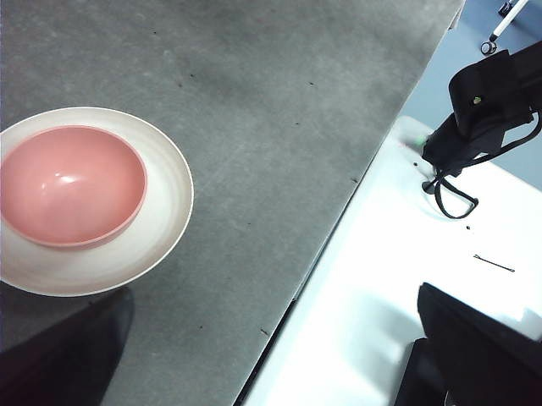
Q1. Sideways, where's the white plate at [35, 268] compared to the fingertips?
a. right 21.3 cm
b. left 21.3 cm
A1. b

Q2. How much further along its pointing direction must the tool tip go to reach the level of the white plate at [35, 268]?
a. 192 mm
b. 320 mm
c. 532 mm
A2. a

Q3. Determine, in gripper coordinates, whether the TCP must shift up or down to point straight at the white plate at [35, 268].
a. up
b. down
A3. b

